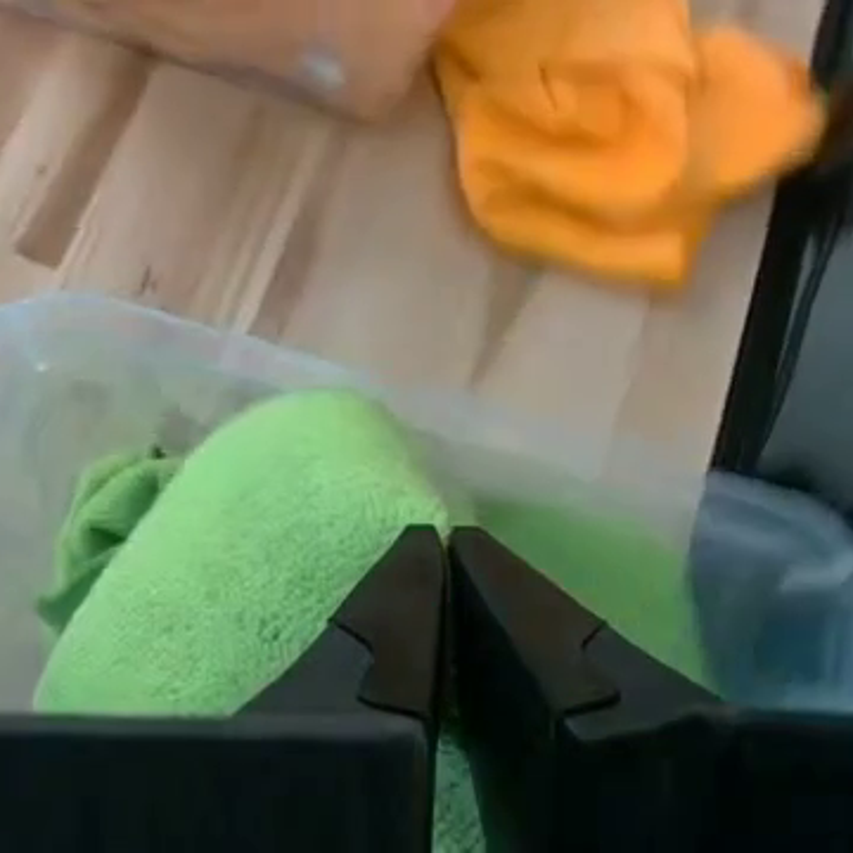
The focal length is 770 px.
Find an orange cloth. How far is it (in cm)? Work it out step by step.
Location: (629, 117)
Endpoints: (458, 144), (816, 144)
Span in the image = 816 − 458 = 358 px
Real span ≈ 18.0 cm
Depth = focal length × real span ÷ span in the image = 770 × 18.0 ÷ 358 = 38.7 cm
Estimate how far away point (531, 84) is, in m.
0.347
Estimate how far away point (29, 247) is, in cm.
33.9
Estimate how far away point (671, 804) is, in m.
0.044
